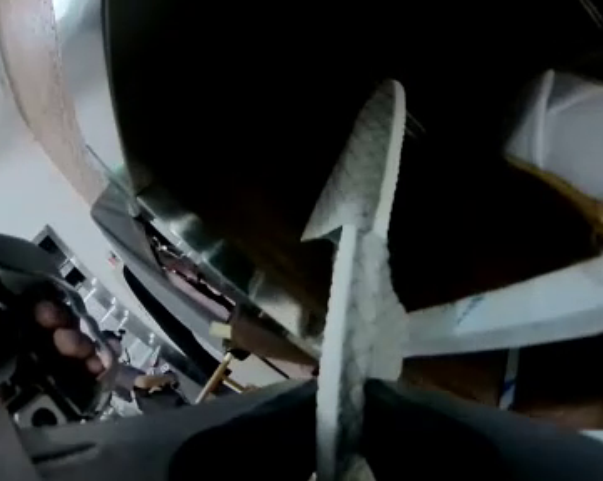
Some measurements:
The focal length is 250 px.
Question: Can you tell how far the surface at (151, 331) is from the camera? (in cm) Reply in plain English.
Answer: The camera sees the surface at (151, 331) at a depth of 265.7cm.

Question: Need depth of the surface at (176, 301) from the camera. (in cm) Reply in plain English.
Answer: Seen from the camera, the surface at (176, 301) lies at a depth of 54.6cm.

Question: how much farther is the surface at (284, 351) compared to the surface at (380, 388)
(in cm) Reply in plain English.
Answer: The surface at (284, 351) sits deeper in the scene than the surface at (380, 388), by 18.8cm.

Question: I'd like the distance from the camera to the surface at (537, 334). (in cm) Reply in plain English.
Answer: From where the picture was taken, the surface at (537, 334) is about 8.8cm away.

Question: Has the surface at (363, 318) got more than 7.2cm of space between it and the camera? Write 1 for yes and 0 for no.
Answer: 1

Question: Not the pixel distance, the real one: how far is the surface at (346, 279) from the surface at (151, 331)? (in cm) Reply in plain English.
Answer: A string stretched from the surface at (346, 279) to the surface at (151, 331) would measure 326.1cm.

Question: What's the distance to the surface at (346, 279) from the camera position? (in cm) Reply in plain English.
Answer: The depth of the surface at (346, 279) is 10.0cm.

